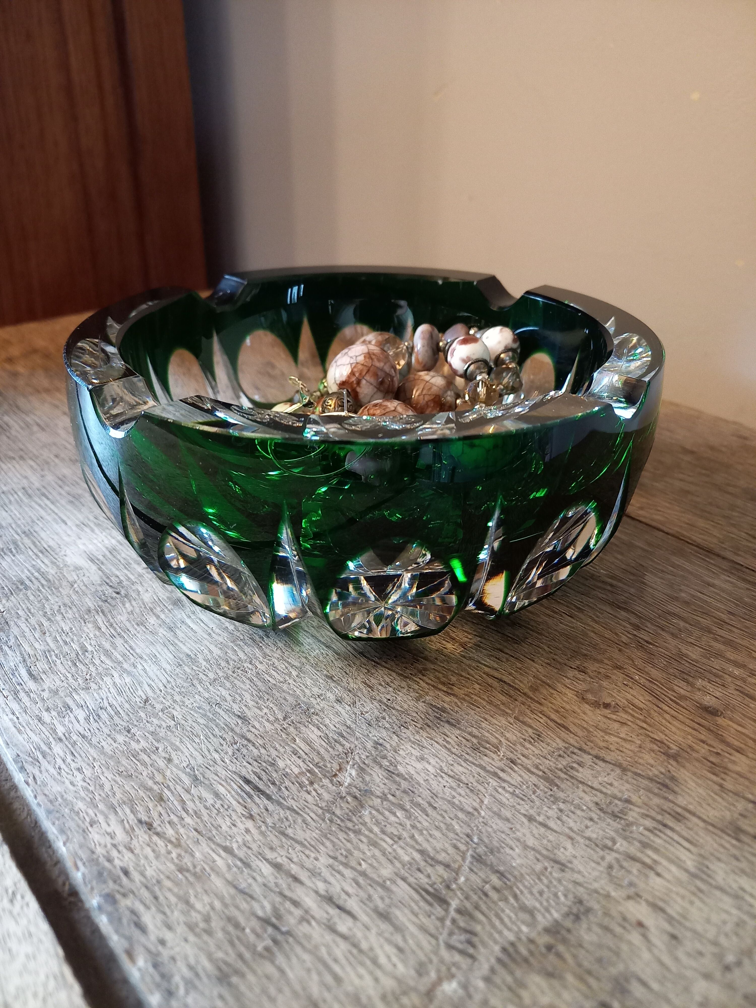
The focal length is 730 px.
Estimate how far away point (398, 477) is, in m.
0.191
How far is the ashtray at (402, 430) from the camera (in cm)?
22.2
